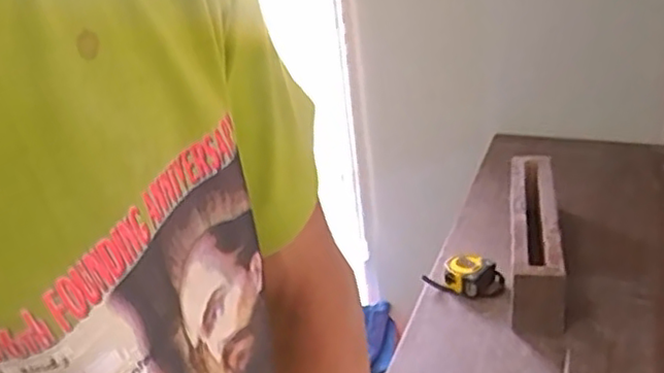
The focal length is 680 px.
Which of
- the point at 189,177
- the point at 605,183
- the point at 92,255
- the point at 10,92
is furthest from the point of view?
the point at 605,183

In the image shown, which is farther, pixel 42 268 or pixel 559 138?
pixel 559 138

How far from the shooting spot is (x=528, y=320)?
37.68 inches

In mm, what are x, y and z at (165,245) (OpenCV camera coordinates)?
(-62, 22, 256)

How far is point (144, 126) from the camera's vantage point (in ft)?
0.789

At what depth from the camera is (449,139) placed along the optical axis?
1.669 metres

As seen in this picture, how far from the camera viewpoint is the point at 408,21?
6.892 ft

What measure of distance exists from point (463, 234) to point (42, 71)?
110.3 centimetres

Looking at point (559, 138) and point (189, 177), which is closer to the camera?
point (189, 177)

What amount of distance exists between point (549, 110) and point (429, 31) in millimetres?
634

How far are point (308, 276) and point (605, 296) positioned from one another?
0.777 m

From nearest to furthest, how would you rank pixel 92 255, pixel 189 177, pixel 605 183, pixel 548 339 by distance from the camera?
pixel 92 255 → pixel 189 177 → pixel 548 339 → pixel 605 183

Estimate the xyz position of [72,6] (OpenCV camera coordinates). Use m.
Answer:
(-0.080, -0.055, 0.210)

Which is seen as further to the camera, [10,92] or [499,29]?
[499,29]

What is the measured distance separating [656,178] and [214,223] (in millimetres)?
1201

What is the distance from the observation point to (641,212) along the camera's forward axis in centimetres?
117.5

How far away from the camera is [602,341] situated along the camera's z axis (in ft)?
3.050

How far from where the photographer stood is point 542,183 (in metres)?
1.110

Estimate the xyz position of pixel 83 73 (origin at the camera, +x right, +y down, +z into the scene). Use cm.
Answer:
(-7.9, -3.6, 21.6)

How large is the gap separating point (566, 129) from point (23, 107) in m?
1.410

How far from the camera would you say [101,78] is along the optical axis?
223 millimetres

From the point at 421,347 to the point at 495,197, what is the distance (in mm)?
435

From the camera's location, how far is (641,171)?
1.329 meters
